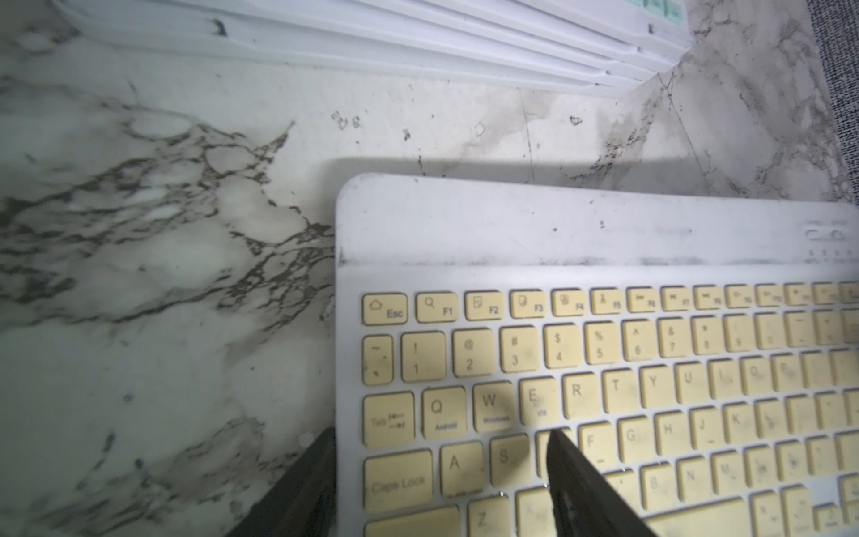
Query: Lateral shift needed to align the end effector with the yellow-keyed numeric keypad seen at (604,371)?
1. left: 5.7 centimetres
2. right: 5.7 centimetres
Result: 2.
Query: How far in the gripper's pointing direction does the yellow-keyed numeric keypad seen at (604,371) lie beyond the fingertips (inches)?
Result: 0.5 inches
